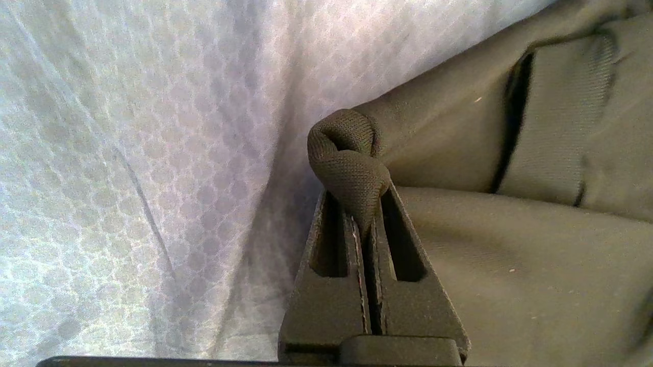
The estimated depth of point x=579, y=29 from the camera is 18.3 centimeters.
In camera coordinates, point x=565, y=68 has a depth of 18.0 centimeters.
In this image, the depth of point x=504, y=49 is roughly 17.0 centimeters.
The z-distance from the camera to point x=499, y=59 is 16.9 centimeters.
Judging by eye, point x=497, y=40 is 16.9 centimeters from the camera.
The distance between the lens and point x=583, y=70 is 18.1 centimeters.
Seen from the camera, point x=520, y=63 lies at a depth of 17.9 centimeters.
